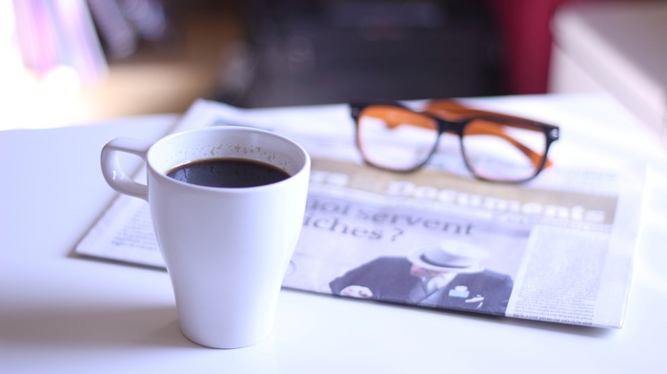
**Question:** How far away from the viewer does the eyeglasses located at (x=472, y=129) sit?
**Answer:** 83.6 centimeters.

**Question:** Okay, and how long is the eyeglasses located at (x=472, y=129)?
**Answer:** 13.8 centimeters.

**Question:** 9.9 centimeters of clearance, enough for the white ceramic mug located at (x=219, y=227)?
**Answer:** Yes.

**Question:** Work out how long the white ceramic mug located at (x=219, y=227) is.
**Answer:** 11.2 centimeters.

